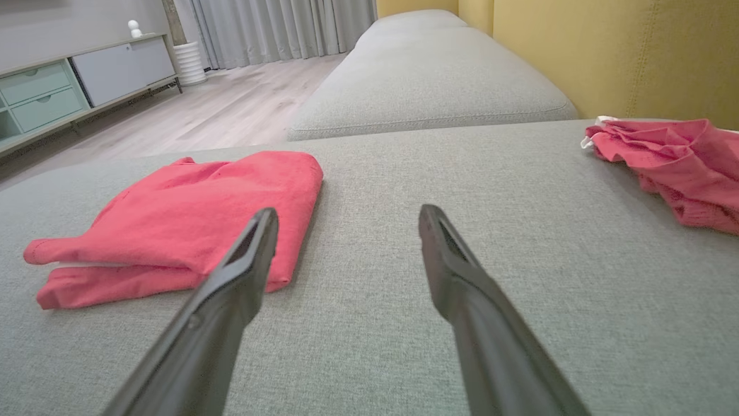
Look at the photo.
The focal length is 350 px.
With the camera turning rightward, would whatever is at the centre of the current view leave the shot earlier or later than the cabinet at (117, 66)?
A: earlier
B: later
B
If the image were mirrored left to right before planning, on which side, right or left, would the white pot at (188, 63) appear?
A: left
B: right
B
To tow the cabinet at (117, 66) closer to the centre of the photo, which side of it should the rope be tied to, right or left?
A: left
B: right
B
